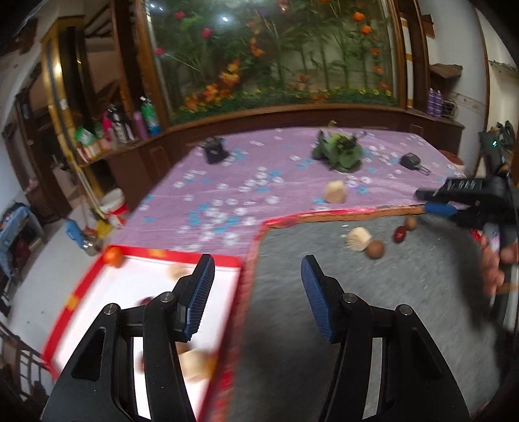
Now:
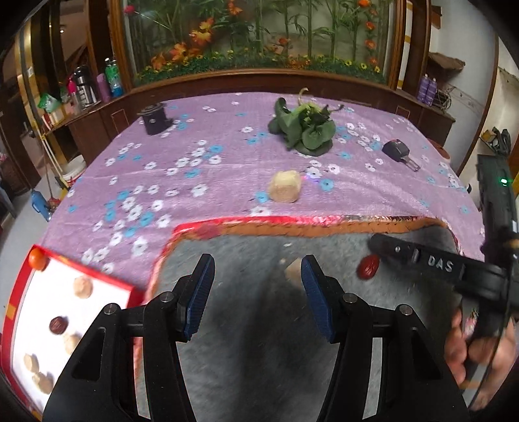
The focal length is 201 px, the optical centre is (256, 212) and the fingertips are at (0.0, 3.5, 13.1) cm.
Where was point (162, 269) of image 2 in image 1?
[259, 248]
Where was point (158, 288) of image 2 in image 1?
[259, 260]
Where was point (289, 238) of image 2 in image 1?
[345, 222]
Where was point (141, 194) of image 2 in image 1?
[223, 206]
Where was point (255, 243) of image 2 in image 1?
[323, 226]
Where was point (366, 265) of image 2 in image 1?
[397, 235]
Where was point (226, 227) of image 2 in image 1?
[302, 218]
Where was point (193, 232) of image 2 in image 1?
[278, 223]
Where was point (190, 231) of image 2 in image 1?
[275, 224]
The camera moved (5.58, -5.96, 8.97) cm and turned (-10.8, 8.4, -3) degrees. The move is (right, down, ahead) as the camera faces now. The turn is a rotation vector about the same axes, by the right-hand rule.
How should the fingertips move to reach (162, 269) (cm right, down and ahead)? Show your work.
Same point in image 1: (259, 248)
Lens distortion: too large to triangulate
Estimated depth ≈ 17.7 cm
Right of the camera ≈ -9.4 cm
Down from the camera ≈ 5.7 cm
Offset = (right, down, depth) - fingertips = (-9.4, 5.7, 17.7) - (0.0, 3.5, 13.1) = (-9.4, 2.2, 4.6) cm
Would the fingertips close on that exact spot? no
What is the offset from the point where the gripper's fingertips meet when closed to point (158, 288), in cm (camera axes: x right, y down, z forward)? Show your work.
Same point in image 1: (259, 260)
Lens distortion: too large to triangulate
Estimated depth ≈ 16.4 cm
Right of the camera ≈ -9.4 cm
Down from the camera ≈ 7.3 cm
Offset = (right, down, depth) - fingertips = (-9.4, 7.3, 16.4) - (0.0, 3.5, 13.1) = (-9.4, 3.8, 3.3) cm
Would the fingertips close on that exact spot? no
